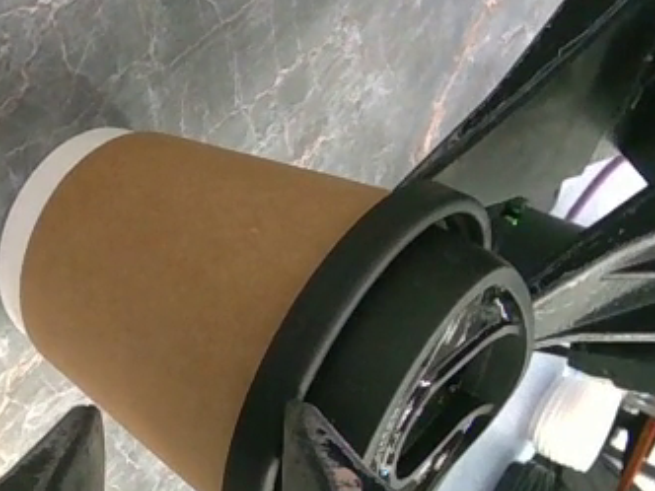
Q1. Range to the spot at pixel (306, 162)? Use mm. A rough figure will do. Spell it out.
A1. Three hundred ten millimetres.

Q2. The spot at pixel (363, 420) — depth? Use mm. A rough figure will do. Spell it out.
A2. One hundred forty-nine millimetres.

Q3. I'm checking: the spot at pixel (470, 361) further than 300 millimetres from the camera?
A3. No.

